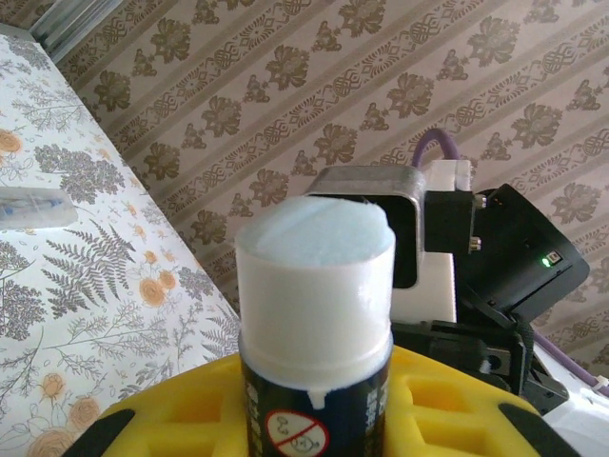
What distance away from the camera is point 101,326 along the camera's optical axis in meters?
0.398

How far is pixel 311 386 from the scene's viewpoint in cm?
5.0

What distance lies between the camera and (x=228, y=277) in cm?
69.2

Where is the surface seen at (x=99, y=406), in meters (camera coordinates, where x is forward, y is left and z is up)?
(0.352, 0.200, -0.170)

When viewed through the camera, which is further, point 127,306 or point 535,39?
point 535,39

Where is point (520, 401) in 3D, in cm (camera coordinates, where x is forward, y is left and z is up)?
(6.4, -3.7, -3.0)

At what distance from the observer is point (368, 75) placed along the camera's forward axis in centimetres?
56.8

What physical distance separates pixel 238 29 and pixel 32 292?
0.461m

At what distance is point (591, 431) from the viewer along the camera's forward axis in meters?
0.273

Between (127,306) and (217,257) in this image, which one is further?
(217,257)

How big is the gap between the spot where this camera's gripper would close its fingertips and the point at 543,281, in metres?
0.166

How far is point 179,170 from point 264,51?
9.69 inches

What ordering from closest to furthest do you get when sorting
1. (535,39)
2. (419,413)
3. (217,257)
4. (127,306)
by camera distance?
1. (419,413)
2. (127,306)
3. (535,39)
4. (217,257)

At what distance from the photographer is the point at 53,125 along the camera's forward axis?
492mm

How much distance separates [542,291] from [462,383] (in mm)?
171

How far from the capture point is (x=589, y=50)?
520 millimetres

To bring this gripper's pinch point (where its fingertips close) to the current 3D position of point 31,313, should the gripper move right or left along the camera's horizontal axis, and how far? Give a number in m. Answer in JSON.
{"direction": "left", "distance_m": 0.259}

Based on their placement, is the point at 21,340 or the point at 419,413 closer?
the point at 419,413

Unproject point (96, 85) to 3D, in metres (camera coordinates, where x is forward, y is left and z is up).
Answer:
(0.630, 0.363, 0.247)

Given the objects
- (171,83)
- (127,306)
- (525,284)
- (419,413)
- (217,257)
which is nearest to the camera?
(419,413)

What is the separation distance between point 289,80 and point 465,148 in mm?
296

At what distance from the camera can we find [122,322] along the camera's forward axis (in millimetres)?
425

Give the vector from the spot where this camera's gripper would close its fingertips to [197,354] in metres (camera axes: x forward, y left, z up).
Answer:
(0.411, 0.153, -0.137)

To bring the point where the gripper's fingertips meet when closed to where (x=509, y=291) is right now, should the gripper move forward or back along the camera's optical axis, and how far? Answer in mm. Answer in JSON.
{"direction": "forward", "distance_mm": 105}

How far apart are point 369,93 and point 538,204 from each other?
0.321 metres

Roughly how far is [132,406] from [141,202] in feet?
1.832

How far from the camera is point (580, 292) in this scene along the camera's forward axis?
2.016 ft
